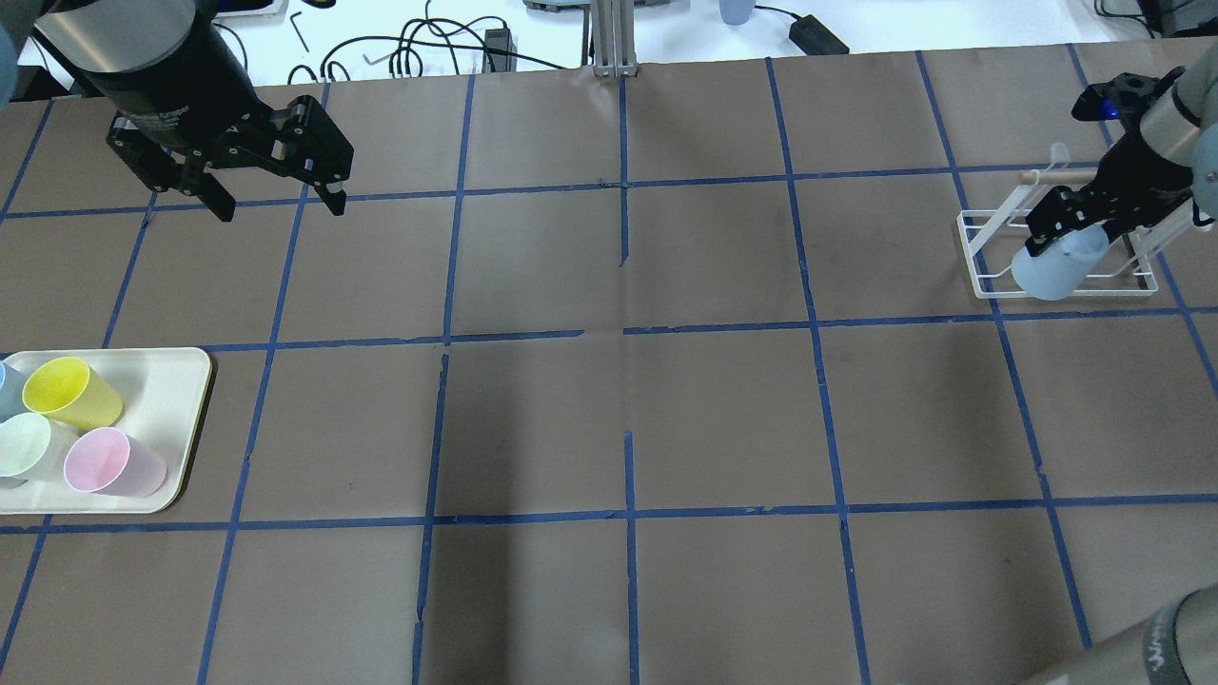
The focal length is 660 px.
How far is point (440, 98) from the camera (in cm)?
107.8
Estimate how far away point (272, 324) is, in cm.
91.3
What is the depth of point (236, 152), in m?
0.448
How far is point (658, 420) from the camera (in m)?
0.831
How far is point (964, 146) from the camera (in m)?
0.982
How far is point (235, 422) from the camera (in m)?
0.864
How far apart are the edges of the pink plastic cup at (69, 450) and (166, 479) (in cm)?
10.6
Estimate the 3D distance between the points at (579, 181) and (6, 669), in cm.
91.0
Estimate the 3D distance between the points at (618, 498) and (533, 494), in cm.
10.3
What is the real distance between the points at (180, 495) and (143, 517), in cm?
4.5
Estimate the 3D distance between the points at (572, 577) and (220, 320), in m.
0.607
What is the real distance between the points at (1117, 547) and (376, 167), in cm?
109.2
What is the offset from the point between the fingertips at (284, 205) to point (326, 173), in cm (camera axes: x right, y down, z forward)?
5.4, -1.4, -4.6
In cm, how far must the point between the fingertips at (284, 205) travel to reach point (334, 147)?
10.2
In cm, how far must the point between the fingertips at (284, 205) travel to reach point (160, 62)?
17.2
